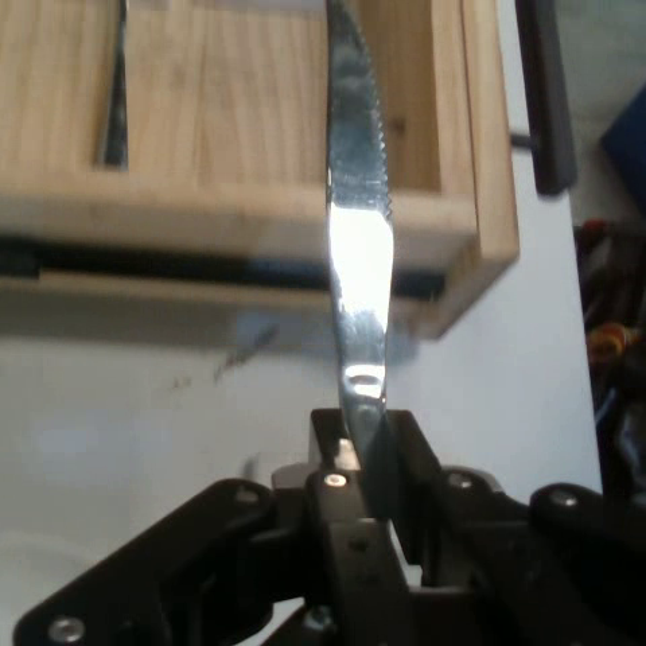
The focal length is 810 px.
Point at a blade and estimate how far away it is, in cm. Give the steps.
Pixel: (357, 198)
Edge pixels: (330, 259), (391, 255)
Apparent size = √((391 - 330)² + (259 - 255)²) = 61 px
Real size ≈ 1.4 cm
Depth = focal length × real size / apparent size = 810 × 1.4 / 61 = 18.6 cm
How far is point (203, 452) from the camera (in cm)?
40.3
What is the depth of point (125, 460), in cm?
39.8
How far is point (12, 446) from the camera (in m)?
0.40
